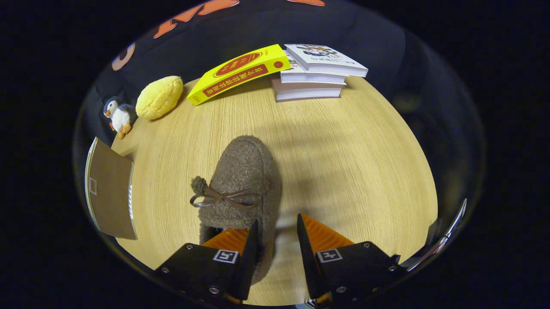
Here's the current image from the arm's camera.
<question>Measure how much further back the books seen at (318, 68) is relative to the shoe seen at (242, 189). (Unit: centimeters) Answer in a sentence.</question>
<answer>The gap is 8.8 cm.</answer>
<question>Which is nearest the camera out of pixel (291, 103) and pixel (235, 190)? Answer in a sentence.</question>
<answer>Pixel (235, 190) sits closer.</answer>
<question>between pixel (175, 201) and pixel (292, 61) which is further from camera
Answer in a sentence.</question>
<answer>Pixel (292, 61) is more distant.</answer>
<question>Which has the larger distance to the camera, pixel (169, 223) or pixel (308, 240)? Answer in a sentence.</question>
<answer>Pixel (169, 223) is the farther one.</answer>
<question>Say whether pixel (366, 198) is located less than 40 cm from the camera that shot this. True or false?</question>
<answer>true</answer>
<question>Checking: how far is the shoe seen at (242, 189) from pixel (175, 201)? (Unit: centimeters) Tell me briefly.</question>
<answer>Roughly 17.5 cm in a straight line.</answer>
